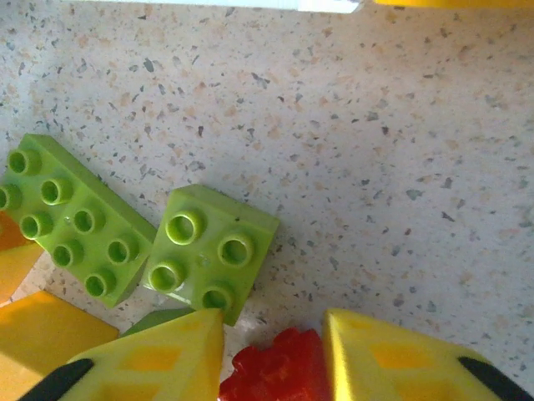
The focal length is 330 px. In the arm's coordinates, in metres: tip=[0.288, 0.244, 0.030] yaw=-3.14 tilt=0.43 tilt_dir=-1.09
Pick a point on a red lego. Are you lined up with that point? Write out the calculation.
Red lego: pixel (279, 377)
Where the gripper would land: (284, 300)
Error right in the image ≈ 0.002 m
Error up in the image ≈ -0.012 m
Image right, in the arm's axes = (cos(yaw), sin(yaw)) = (cos(-3.14), sin(-3.14)) = (-1.000, -0.002)
Image up, in the arm's axes = (-sin(yaw), cos(yaw)) = (0.002, -1.000)
Move = error right × image right + error up × image up = 0.002 × (-1.000, -0.002) + (-0.012) × (0.002, -1.000) = (-0.002, 0.012) m
Goal = tip + move = (0.288, 0.244) + (-0.002, 0.012) = (0.286, 0.256) m
Distance to move = √((-0.002)² + 0.012²) = 0.012 m
Lined up (within 0.02 m)? 0.012 < 0.02, so yes
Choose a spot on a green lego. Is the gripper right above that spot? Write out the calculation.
Green lego: pixel (209, 251)
Where the gripper would land: (284, 300)
Error right in the image ≈ -0.019 m
Error up in the image ≈ 0.021 m
Image right, in the arm's axes = (cos(yaw), sin(yaw)) = (cos(-3.14), sin(-3.14)) = (-1.000, -0.002)
Image up, in the arm's axes = (-sin(yaw), cos(yaw)) = (0.002, -1.000)
Move = error right × image right + error up × image up = -0.019 × (-1.000, -0.002) + 0.021 × (0.002, -1.000) = (0.019, -0.021) m
Goal = tip + move = (0.288, 0.244) + (0.019, -0.021) = (0.307, 0.223) m
Distance to move = √(0.019² + (-0.021)²) = 0.028 m
Lined up (within 0.02 m)? 0.028 ≥ 0.02, so no
